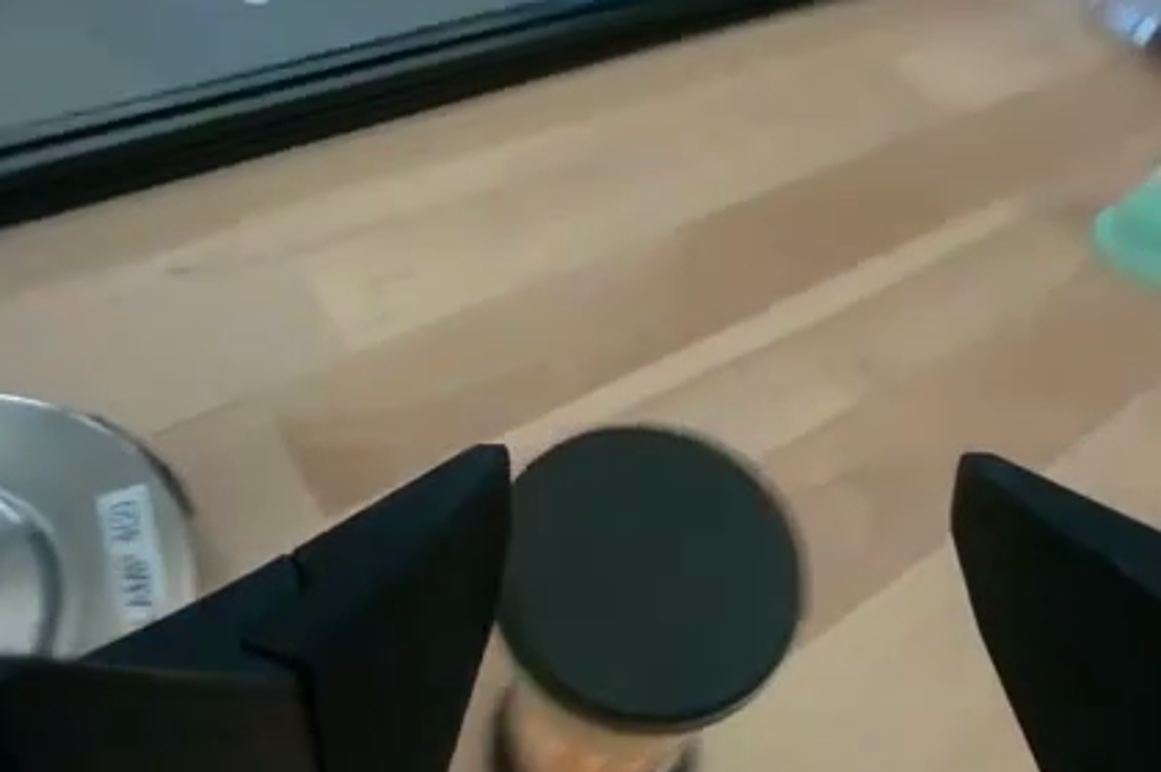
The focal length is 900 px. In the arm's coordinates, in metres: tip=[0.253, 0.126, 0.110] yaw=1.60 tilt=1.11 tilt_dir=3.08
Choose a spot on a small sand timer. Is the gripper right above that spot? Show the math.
Small sand timer: at (652, 583)
Spot straight below the gripper: (686, 582)
Error right in the picture ≈ -0.005 m
Error up in the picture ≈ -0.001 m
Picture right, in the arm's axes = (cos(yaw), sin(yaw)) = (cos(1.60), sin(1.60)) = (-0.029, 1.000)
Picture up, in the arm's axes = (-sin(yaw), cos(yaw)) = (-1.000, -0.029)
Move = error right × picture right + error up × picture up = -0.005 × (-0.029, 1.000) + (-0.001) × (-1.000, -0.029) = (0.001, -0.005) m
Target = tip + move = (0.253, 0.126) + (0.001, -0.005) = (0.254, 0.121) m
Length of the move = √(0.001² + (-0.005)²) = 0.005 m
Lined up (within 0.02 m)? 0.005 < 0.02, so yes
